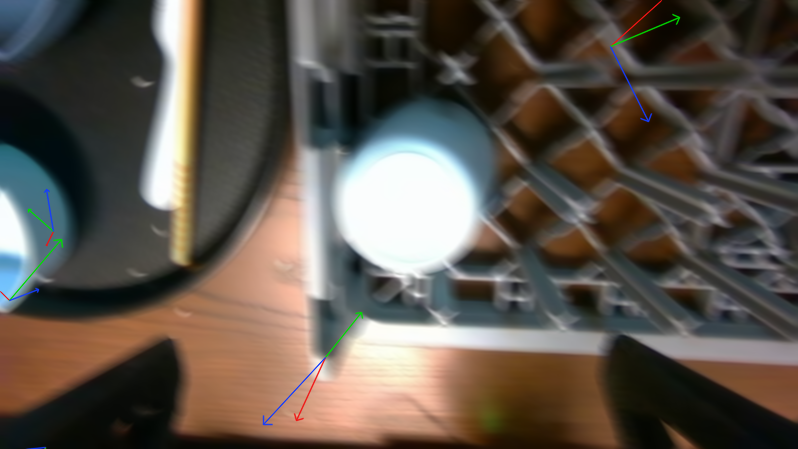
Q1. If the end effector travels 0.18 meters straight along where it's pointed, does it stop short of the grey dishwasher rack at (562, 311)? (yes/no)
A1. no

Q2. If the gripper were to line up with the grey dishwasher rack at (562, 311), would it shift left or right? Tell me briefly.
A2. Right, no doubt.

